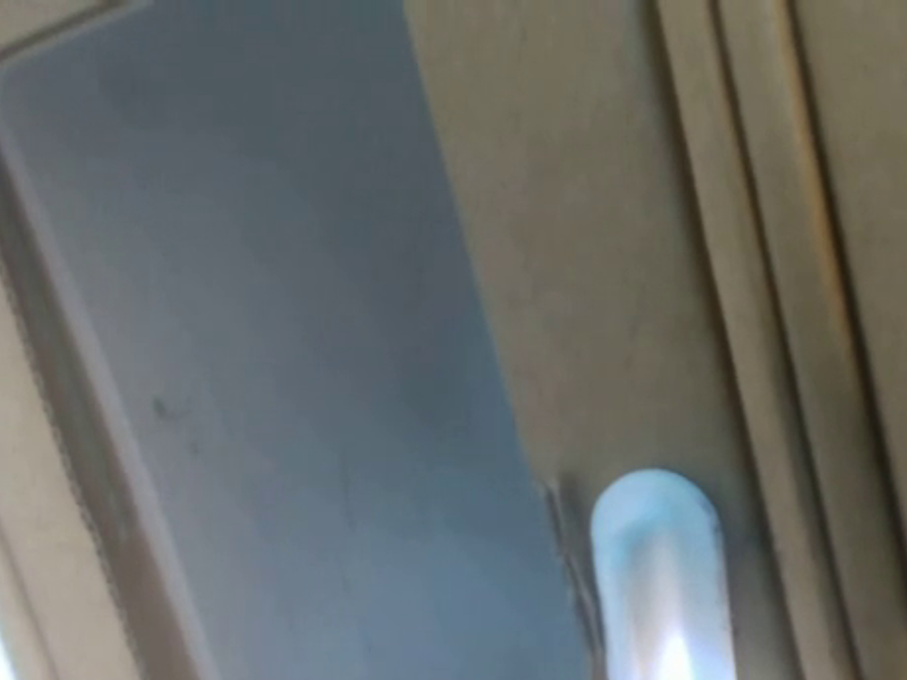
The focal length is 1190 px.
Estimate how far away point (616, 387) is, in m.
0.133
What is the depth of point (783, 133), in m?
0.116
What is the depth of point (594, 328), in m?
0.132
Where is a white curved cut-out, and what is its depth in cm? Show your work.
Position in the image: (655, 527)
Edge pixels: (604, 633), (727, 619)
Apparent size = √((727 − 604)² + (633 − 619)²) = 124 px
Real size ≈ 1.5 cm
Distance from the camera = focal length × real size ÷ apparent size = 1190 × 1.5 ÷ 124 = 14.4 cm
